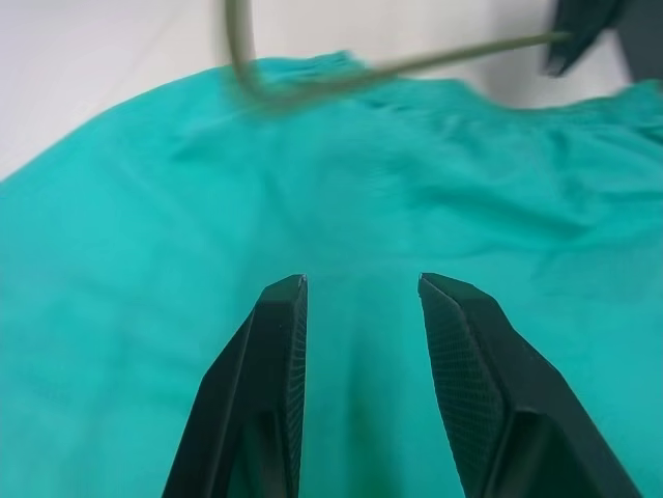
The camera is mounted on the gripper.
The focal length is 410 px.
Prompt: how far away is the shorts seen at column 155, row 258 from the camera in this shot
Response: Its depth is about 19.9 cm.

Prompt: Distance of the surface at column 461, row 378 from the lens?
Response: It's 7.3 cm away.

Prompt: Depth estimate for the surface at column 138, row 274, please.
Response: Around 19.5 cm.

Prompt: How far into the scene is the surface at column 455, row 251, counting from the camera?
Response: The surface at column 455, row 251 sits about 19.5 cm away.

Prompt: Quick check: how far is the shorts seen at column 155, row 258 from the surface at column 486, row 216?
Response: That's roughly 16.4 cm.

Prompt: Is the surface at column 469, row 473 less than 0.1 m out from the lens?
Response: yes

